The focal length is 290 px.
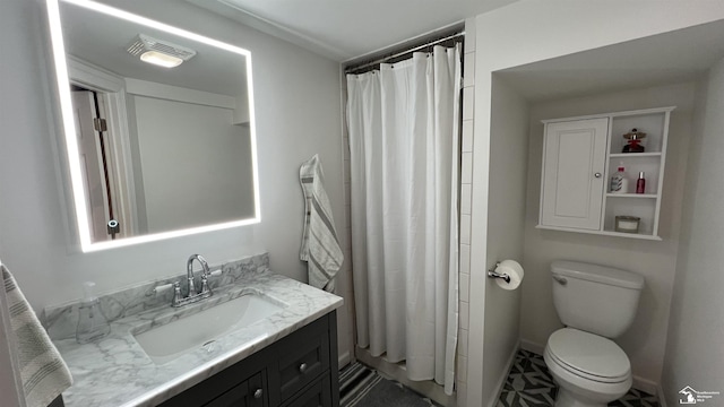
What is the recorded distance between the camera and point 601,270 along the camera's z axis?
184 cm

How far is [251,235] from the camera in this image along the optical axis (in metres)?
1.57

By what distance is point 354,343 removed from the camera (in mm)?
2229

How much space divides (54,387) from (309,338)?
78cm

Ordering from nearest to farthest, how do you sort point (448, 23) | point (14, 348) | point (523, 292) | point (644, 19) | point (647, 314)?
point (14, 348) < point (644, 19) < point (448, 23) < point (647, 314) < point (523, 292)

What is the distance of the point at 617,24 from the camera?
112 centimetres

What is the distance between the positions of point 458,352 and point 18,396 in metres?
1.74

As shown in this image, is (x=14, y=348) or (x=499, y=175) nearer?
(x=14, y=348)

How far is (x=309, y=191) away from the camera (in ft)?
5.81

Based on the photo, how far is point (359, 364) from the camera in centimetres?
220

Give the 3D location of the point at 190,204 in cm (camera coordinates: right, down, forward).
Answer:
(-81, 0, 135)

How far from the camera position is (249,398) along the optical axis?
1004mm

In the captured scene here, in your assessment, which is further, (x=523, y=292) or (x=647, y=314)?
(x=523, y=292)

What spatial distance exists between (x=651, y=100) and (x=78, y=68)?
2.86 metres

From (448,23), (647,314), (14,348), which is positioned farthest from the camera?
(647,314)

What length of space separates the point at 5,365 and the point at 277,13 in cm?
154

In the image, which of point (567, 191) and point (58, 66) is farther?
point (567, 191)

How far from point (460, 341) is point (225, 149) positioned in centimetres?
166

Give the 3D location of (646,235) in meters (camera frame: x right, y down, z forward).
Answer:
(1.67, 0.19, 1.68)

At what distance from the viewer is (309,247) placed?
1754mm

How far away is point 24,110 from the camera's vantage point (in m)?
0.93

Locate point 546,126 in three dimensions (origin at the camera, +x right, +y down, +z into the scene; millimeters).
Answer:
(1249, -523, 1928)

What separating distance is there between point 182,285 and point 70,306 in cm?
36
